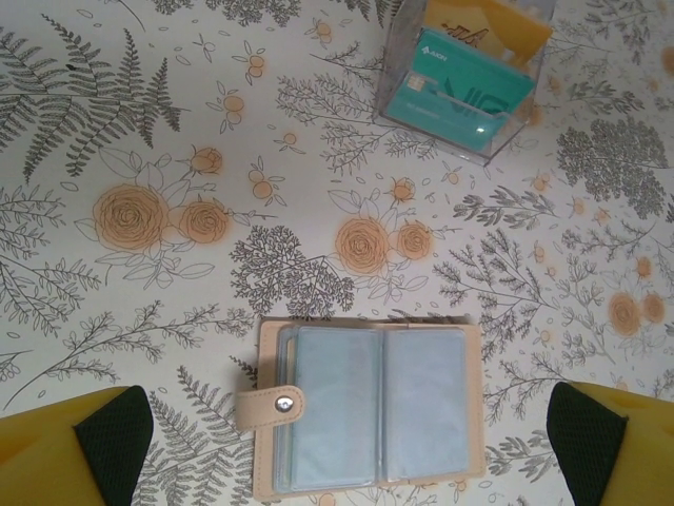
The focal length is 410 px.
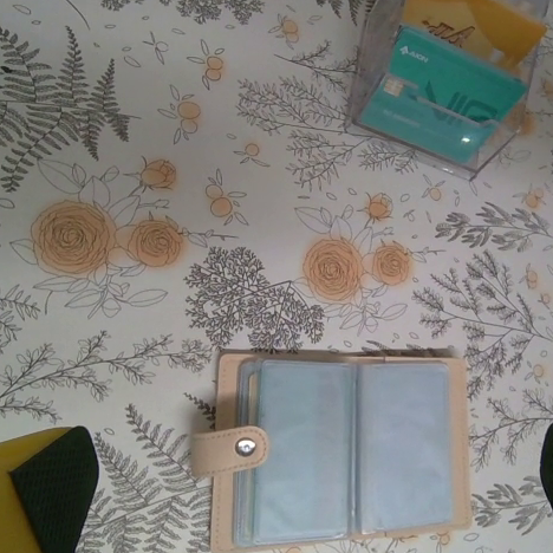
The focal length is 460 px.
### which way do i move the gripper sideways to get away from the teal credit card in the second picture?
Left.

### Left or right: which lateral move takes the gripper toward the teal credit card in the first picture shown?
Right.

